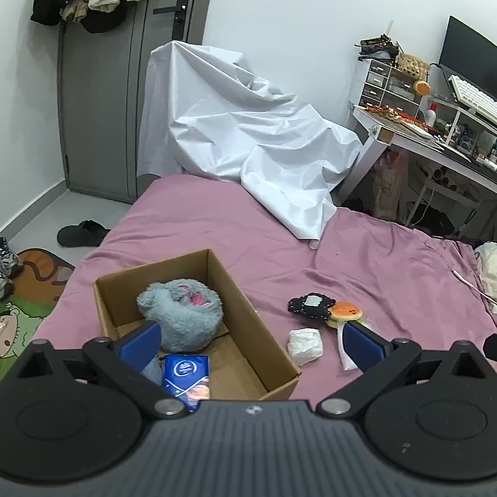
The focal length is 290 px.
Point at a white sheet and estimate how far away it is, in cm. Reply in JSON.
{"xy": [214, 119], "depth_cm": 70.5}
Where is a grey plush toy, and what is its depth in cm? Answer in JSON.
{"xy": [186, 309], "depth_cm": 30.8}
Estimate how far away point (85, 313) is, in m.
0.345
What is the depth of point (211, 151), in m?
0.687
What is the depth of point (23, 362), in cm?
6.6
